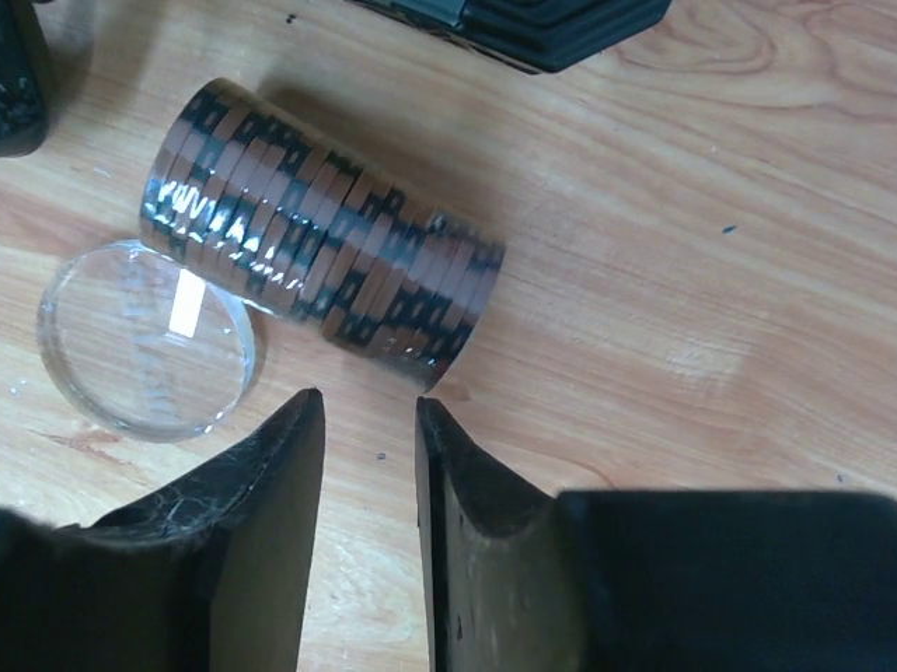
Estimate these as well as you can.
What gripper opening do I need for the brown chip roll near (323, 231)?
0.036 m

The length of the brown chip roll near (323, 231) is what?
0.071 m

